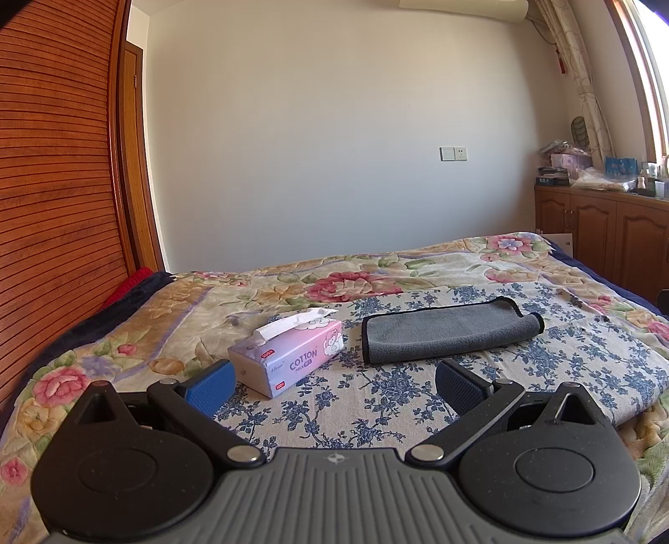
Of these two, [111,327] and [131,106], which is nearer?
[111,327]

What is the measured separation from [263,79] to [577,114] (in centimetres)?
213.7

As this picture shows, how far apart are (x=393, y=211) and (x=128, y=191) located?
143.2 centimetres

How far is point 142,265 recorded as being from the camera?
93.2cm

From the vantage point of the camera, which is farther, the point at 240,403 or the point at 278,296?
the point at 278,296

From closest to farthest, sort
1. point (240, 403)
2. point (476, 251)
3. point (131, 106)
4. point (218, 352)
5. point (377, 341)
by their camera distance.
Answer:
point (240, 403) < point (377, 341) < point (218, 352) < point (476, 251) < point (131, 106)

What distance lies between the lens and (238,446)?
0.205 ft

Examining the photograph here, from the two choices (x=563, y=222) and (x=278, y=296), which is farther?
(x=563, y=222)

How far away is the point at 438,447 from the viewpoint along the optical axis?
6.1cm

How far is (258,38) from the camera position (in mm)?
1449

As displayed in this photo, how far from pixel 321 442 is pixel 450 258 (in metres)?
0.847

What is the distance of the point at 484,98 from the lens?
1.555m

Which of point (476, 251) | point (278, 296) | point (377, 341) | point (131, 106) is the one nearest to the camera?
point (377, 341)

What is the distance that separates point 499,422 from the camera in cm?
6.8

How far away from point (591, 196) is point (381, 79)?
54.05 inches

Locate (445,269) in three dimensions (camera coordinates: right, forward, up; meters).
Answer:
(0.335, 0.923, 0.062)

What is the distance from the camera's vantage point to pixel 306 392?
0.402 metres

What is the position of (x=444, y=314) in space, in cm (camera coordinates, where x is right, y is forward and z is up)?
(20.2, 56.6, -4.7)

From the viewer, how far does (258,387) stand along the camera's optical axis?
402 millimetres

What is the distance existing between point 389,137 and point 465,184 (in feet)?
1.820

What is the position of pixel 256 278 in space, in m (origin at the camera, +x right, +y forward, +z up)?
(-0.278, 1.049, 0.039)

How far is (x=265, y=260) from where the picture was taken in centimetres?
192.3

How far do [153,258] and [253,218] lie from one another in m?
0.725
